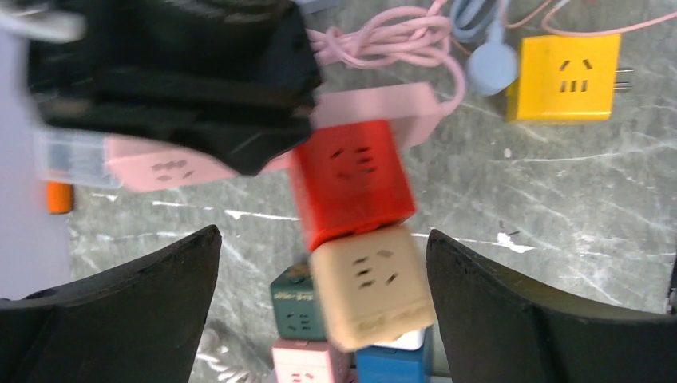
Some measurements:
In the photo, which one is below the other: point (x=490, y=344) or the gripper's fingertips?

point (x=490, y=344)

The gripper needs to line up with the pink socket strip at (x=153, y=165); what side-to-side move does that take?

left 96 mm

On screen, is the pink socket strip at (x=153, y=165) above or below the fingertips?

above

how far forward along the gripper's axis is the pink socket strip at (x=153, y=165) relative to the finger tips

about 50 mm

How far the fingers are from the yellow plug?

about 209 mm

